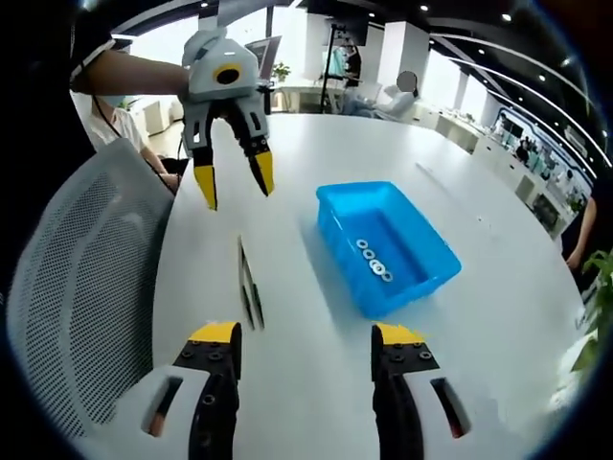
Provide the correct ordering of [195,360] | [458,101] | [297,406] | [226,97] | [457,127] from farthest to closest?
[458,101] > [457,127] > [226,97] > [297,406] > [195,360]

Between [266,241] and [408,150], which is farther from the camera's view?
[408,150]

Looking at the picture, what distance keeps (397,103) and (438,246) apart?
2.154 metres

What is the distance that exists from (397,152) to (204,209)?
51.9 cm

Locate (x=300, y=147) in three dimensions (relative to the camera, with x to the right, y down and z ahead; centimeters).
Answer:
(-2.2, -21.4, 46.5)

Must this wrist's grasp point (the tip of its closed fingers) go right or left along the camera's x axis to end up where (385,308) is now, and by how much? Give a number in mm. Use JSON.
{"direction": "right", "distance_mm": 58}

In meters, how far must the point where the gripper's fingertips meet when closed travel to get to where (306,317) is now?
0.064

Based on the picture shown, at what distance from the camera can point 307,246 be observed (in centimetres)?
24.9

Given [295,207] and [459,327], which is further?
[295,207]

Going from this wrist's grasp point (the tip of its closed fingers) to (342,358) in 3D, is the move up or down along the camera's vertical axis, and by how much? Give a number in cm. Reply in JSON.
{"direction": "down", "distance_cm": 5.2}

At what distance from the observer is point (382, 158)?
0.466m

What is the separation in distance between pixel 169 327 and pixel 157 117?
4108 millimetres

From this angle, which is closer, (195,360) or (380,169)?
(195,360)

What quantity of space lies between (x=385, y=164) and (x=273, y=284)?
15.36 inches

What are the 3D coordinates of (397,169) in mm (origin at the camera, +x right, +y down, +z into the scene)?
(212, -156, 433)

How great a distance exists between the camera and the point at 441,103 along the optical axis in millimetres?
3135

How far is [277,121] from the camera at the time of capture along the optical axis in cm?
63.4

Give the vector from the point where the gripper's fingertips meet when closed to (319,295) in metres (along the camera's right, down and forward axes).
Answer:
(0.007, 0.002, 0.079)

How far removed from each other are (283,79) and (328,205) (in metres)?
3.041

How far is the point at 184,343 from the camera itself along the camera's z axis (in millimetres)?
149

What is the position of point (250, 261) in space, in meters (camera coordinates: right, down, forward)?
(-0.068, 0.031, 0.228)

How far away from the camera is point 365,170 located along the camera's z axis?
1.334ft

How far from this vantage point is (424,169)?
462 mm

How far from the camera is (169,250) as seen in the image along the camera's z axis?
0.223 meters

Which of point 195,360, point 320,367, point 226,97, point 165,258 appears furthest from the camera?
point 165,258

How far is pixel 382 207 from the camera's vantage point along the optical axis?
0.969ft

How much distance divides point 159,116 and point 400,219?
4.163m
